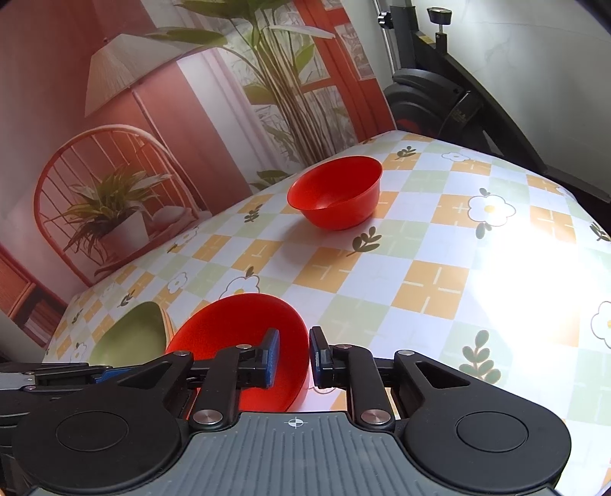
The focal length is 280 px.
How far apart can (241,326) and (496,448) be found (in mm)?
190

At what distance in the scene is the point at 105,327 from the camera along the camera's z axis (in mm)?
418

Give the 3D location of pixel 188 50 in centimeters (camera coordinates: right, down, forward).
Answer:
(-21.0, -44.0, 42.9)

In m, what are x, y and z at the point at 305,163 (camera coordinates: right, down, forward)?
(0.032, -0.244, 0.645)

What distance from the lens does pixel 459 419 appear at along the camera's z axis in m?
0.048

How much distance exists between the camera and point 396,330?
0.689ft

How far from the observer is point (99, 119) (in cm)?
44.1

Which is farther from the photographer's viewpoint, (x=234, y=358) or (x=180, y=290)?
(x=180, y=290)

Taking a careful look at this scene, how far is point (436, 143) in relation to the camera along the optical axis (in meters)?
0.401

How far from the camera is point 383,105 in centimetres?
57.6

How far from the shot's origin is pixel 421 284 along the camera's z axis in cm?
22.9

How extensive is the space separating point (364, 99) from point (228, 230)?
0.441m

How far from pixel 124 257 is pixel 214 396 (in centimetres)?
73.2

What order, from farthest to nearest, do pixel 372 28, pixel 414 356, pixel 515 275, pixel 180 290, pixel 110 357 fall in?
1. pixel 372 28
2. pixel 180 290
3. pixel 110 357
4. pixel 515 275
5. pixel 414 356

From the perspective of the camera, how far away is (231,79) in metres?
0.499

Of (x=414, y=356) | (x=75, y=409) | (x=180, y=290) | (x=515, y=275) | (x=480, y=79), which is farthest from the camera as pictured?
(x=480, y=79)

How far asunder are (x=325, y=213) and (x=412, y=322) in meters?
0.142

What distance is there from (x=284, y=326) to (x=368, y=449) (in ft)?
0.473

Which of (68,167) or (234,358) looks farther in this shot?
(68,167)

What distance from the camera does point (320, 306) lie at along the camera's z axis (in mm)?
263

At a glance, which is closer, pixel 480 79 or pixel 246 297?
pixel 246 297

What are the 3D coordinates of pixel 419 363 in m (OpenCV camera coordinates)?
(0.042, 0.032, 0.084)

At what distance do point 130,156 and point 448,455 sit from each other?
678 millimetres
